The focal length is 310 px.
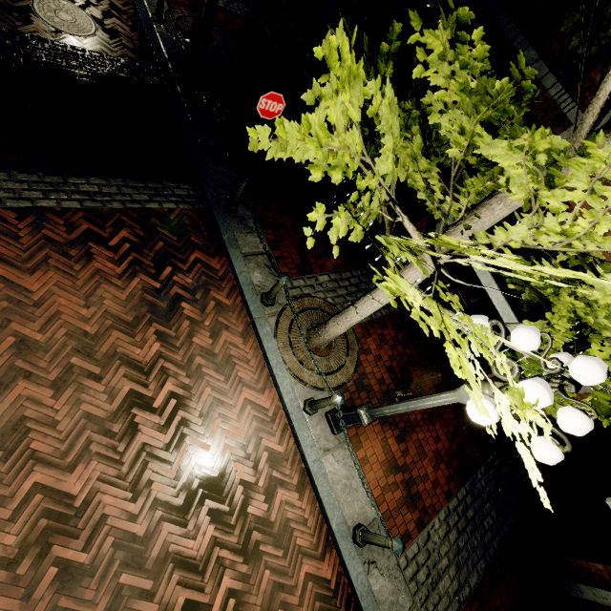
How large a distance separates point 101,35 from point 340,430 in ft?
29.8

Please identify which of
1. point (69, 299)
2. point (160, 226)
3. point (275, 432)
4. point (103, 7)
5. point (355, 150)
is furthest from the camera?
point (103, 7)

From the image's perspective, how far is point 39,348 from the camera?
148 inches

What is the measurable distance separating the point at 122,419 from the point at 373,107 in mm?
4324

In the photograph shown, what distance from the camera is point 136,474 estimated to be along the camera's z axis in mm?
3729

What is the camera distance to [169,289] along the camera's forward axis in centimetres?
486

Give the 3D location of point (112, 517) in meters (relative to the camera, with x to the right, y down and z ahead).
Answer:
(-2.19, 2.41, 3.46)

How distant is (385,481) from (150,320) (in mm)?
4699

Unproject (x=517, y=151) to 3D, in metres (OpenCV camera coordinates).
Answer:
(1.30, -0.95, 1.88)

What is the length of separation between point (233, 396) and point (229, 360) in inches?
22.4

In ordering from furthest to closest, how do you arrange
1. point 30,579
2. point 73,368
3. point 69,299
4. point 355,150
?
point 69,299 → point 73,368 → point 30,579 → point 355,150

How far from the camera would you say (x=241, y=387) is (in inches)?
189

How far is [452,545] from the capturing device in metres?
5.42

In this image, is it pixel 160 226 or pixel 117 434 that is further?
pixel 160 226

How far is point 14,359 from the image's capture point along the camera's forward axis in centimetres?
359

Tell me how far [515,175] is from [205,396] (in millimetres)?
4362

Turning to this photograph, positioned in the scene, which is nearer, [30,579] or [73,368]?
[30,579]

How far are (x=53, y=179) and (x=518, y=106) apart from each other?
6501 millimetres

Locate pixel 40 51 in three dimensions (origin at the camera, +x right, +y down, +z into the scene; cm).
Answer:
(-471, -452, 543)

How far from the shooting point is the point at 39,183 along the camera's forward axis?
4.51 meters

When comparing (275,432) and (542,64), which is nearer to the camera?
(275,432)

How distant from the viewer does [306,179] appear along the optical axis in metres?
7.64

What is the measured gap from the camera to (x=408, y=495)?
5.41 m
